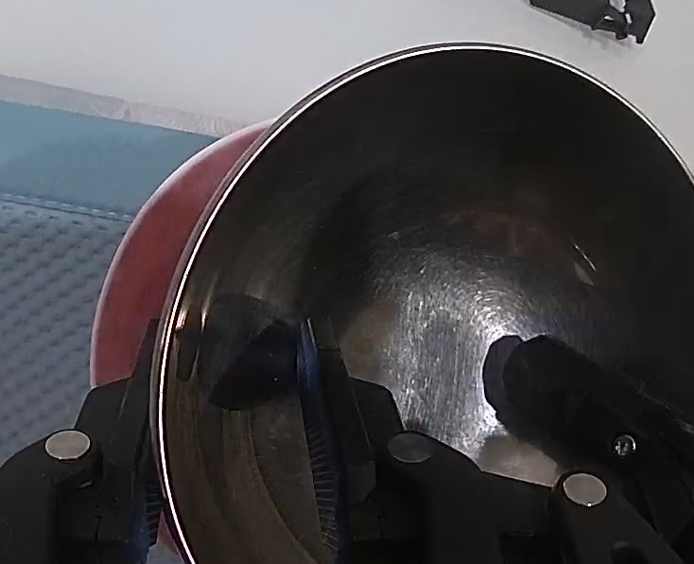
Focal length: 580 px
Guess how far point 117,44 is from the lens. Reply in plain English. From where the picture was taken, point 117,44 is about 0.190m away.
Guess how far point 390,361 is from the lens. Reply in plain English. From where the picture was taken, point 390,361 is about 0.149m away.
Guess how far point 87,279 is from the lens. Reply in plain English. From where the picture was taken, point 87,279 is about 0.170m away.
Guess how far point 546,440 is from the lens. Reply in plain English. From where the picture was taken, point 546,440 is about 0.154m away.
Guess how far point 429,502 is from the lens. Reply in plain English. From where the picture was taken, point 429,502 is about 0.077m away.
